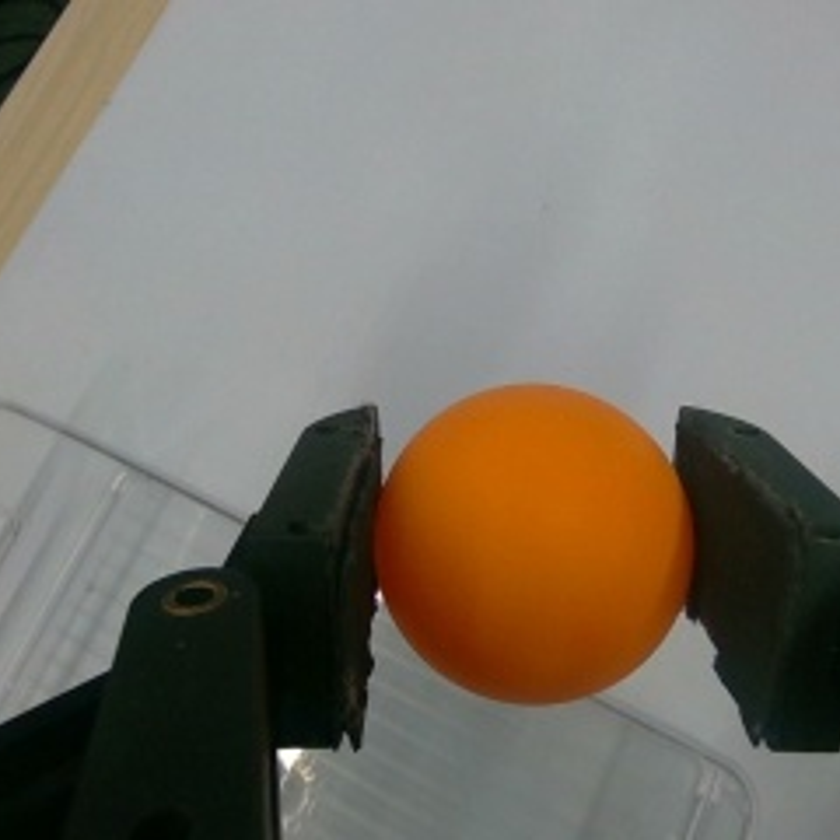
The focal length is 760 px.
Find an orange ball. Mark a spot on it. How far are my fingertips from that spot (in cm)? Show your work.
Where the fingertips would meet: pixel (530, 463), depth ≈ 11.2 cm
Orange ball: pixel (530, 516), depth ≈ 7.2 cm
Ahead = object depth - fingertip depth = 7.2 - 11.2 = -4.0 cm
Right of the fingertips ≈ -0.4 cm
Down from the fingertips ≈ 0.3 cm
Distance = √(ahead² + right² + down²) = √((-4.0)² + (-0.4)² + 0.3²) = 4.0 cm
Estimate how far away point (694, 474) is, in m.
0.083
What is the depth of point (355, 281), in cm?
32.1
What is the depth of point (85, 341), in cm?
34.6
